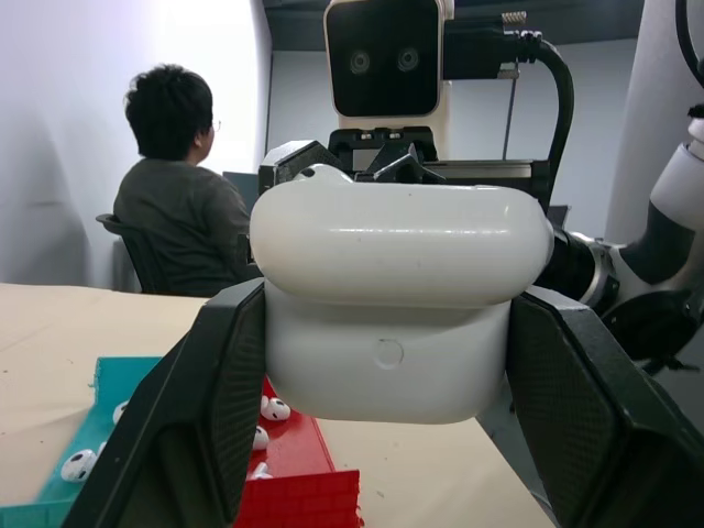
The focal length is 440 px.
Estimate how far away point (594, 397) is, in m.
0.061
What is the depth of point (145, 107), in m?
0.945
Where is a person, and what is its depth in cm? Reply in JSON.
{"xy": [177, 198], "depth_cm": 95.0}
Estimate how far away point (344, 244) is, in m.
0.075
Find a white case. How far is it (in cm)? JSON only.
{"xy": [396, 319], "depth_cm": 8.5}
